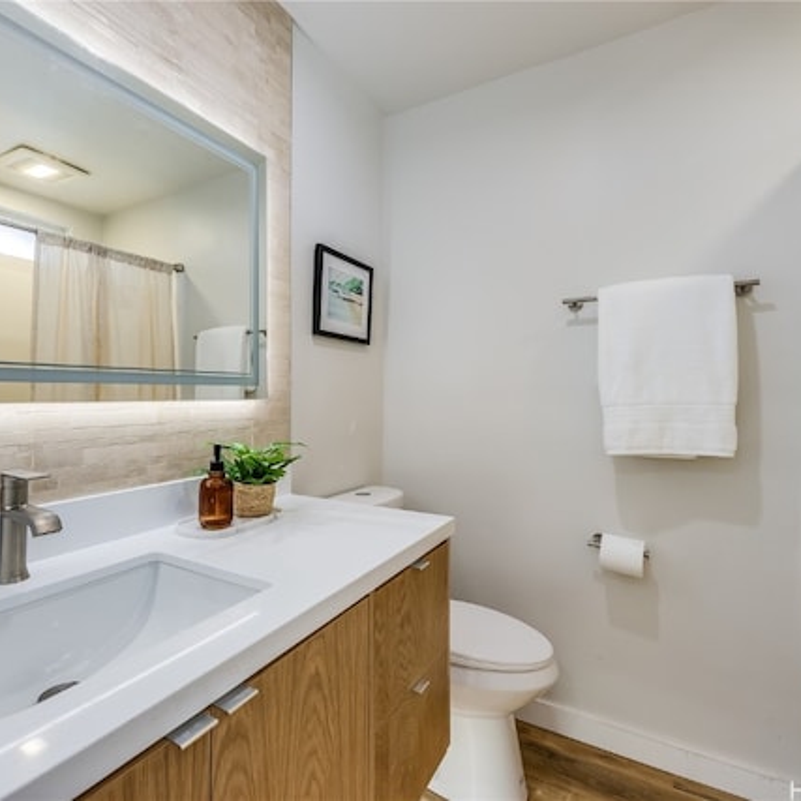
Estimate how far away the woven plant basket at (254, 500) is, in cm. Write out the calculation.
Edges: (233, 499), (275, 499)
True size ≈ 9.7 cm
Size in the image = 275 - 233 = 42 px
Focal length ≈ 490 px
Distance from the camera = focal length × true size / size in the image = 490 × 9.7 / 42 = 113.2 cm
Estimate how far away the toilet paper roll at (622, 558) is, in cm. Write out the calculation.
Edges: (598, 551), (645, 560)
True size ≈ 14.9 cm
Size in the image = √((645 - 598)² + (560 - 551)²) = 48 px
Distance from the camera = focal length × true size / size in the image = 490 × 14.9 / 48 = 152.1 cm
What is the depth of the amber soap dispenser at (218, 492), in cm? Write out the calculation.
Edges: (215, 444), (215, 530)
True size ≈ 19.2 cm
Size in the image = 530 - 444 = 86 px
Distance from the camera = focal length × true size / size in the image = 490 × 19.2 / 86 = 109.4 cm
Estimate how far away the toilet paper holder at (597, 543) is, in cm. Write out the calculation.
Edges: (588, 539), (650, 551)
True size ≈ 20.6 cm
Size in the image = √((650 - 588)² + (551 - 539)²) = 63 px
Distance from the camera = focal length × true size / size in the image = 490 × 20.6 / 63 = 160.2 cm
